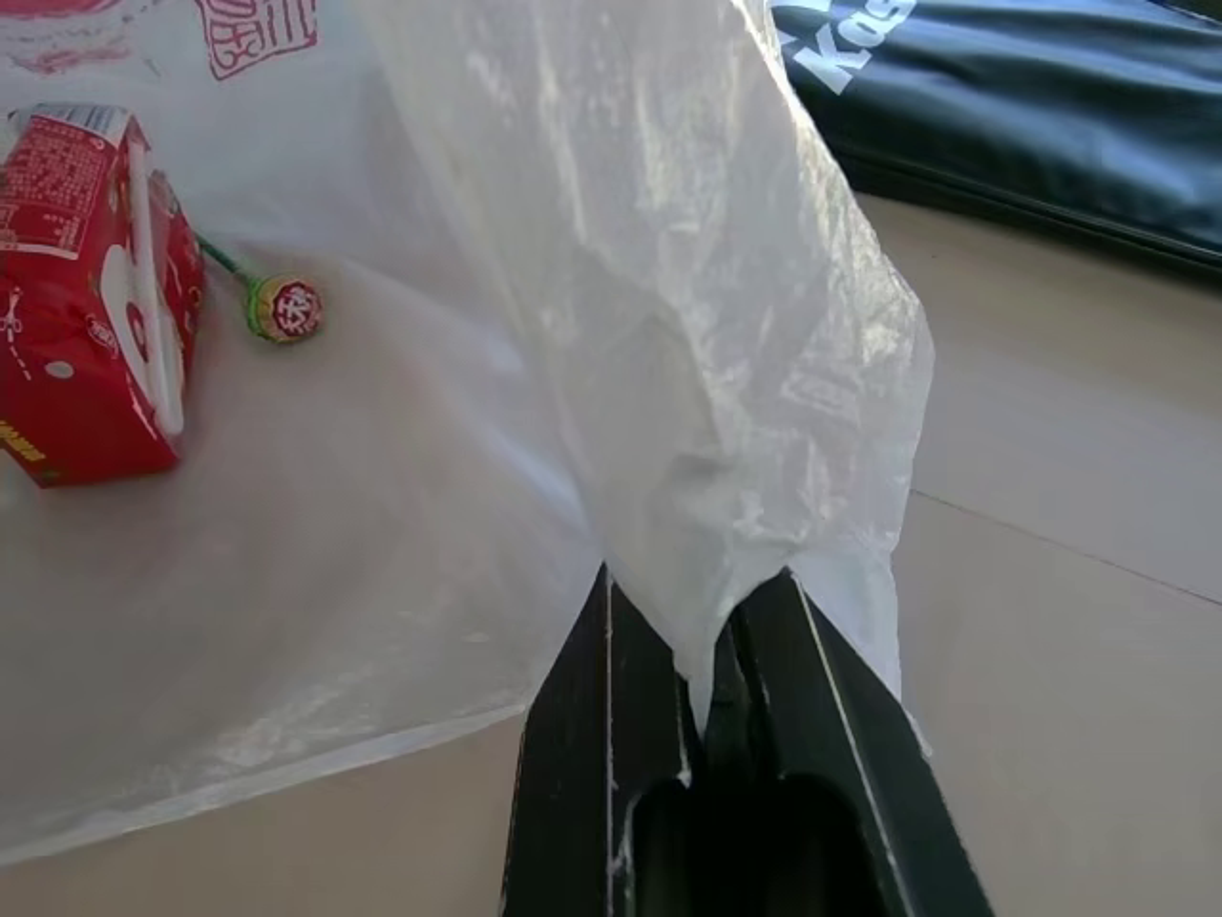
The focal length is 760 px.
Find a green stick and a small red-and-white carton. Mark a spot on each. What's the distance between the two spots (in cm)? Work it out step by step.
Green stick: pixel (281, 304), depth ≈ 24.2 cm
Small red-and-white carton: pixel (86, 297), depth ≈ 18.5 cm
Gap in the image plane ≈ 2.6 cm
Depth gap = 24.2 − 18.5 = 5.7 cm
Distance = √(gap in the image plane² + depth gap²) = √(2.6² + 5.7²) = 6.3 cm
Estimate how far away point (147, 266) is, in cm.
22.1
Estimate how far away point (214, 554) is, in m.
0.212
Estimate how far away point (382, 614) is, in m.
0.201
